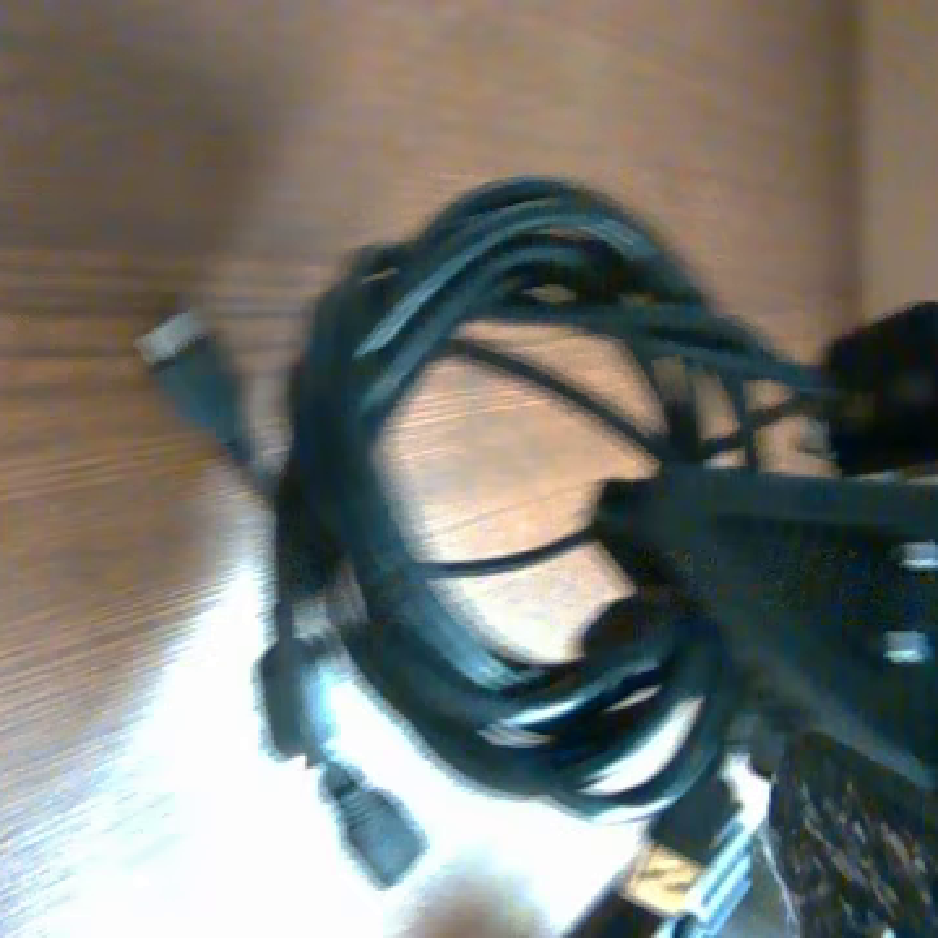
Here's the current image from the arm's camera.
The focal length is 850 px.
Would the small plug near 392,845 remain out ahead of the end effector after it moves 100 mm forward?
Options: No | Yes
No
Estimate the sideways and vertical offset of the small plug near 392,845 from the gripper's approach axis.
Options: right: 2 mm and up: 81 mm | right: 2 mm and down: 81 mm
right: 2 mm and down: 81 mm
